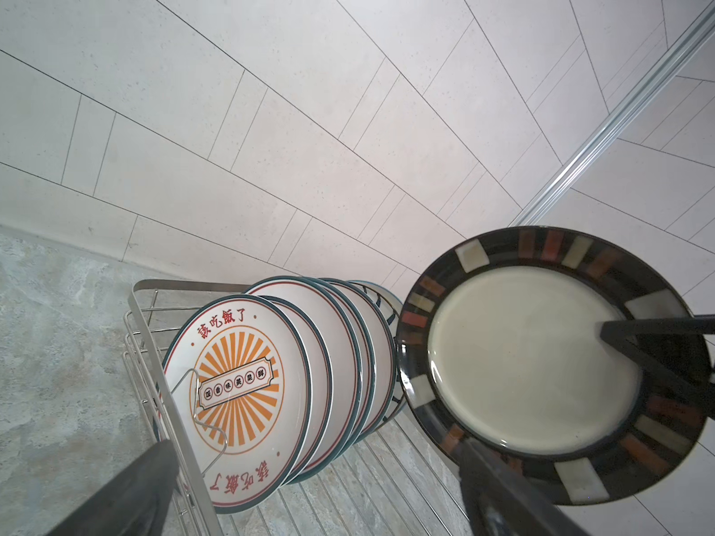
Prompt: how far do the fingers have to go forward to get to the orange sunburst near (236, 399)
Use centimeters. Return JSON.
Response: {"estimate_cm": 15.5}

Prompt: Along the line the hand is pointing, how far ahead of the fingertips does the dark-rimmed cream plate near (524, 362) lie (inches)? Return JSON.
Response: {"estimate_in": 6.3}

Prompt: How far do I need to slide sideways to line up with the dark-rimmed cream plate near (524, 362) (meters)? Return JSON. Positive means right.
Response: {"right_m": 0.201}

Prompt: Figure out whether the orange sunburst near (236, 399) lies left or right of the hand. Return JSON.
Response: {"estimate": "left"}

